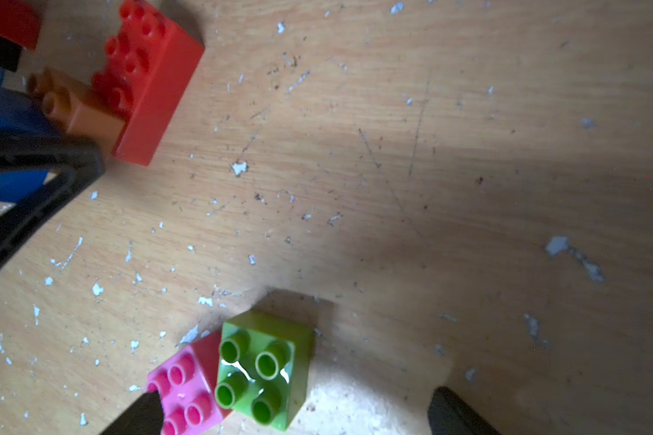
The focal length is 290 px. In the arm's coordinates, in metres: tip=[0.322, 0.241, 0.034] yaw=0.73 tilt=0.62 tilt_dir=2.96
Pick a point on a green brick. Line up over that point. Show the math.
Green brick: at (265, 368)
Where the gripper would land: (302, 388)
Gap right in the picture ≈ -0.011 m
Gap up in the picture ≈ 0.009 m
Picture right, in the arm's axes = (cos(yaw), sin(yaw)) = (cos(0.73), sin(0.73)) = (0.745, 0.667)
Picture up, in the arm's axes = (-sin(yaw), cos(yaw)) = (-0.667, 0.745)
Move = gap right × picture right + gap up × picture up = -0.011 × (0.745, 0.667) + 0.009 × (-0.667, 0.745) = (-0.014, -0.001) m
Goal = tip + move = (0.322, 0.241) + (-0.014, -0.001) = (0.308, 0.240) m
Distance to move = √((-0.014)² + (-0.001)²) = 0.014 m
Lined up before moving (within 0.02 m)? 0.014 < 0.02, so yes
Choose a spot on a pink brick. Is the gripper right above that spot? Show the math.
Pink brick: at (183, 399)
Where the gripper would land: (302, 388)
Gap right in the picture ≈ -0.051 m
Gap up in the picture ≈ -0.012 m
Picture right, in the arm's axes = (cos(yaw), sin(yaw)) = (cos(0.73), sin(0.73)) = (0.745, 0.667)
Picture up, in the arm's axes = (-sin(yaw), cos(yaw)) = (-0.667, 0.745)
Move = gap right × picture right + gap up × picture up = -0.051 × (0.745, 0.667) + (-0.012) × (-0.667, 0.745) = (-0.030, -0.043) m
Goal = tip + move = (0.322, 0.241) + (-0.030, -0.043) = (0.292, 0.198) m
Distance to move = √((-0.030)² + (-0.043)²) = 0.052 m
Lined up (within 0.02 m)? 0.052 ≥ 0.02, so no
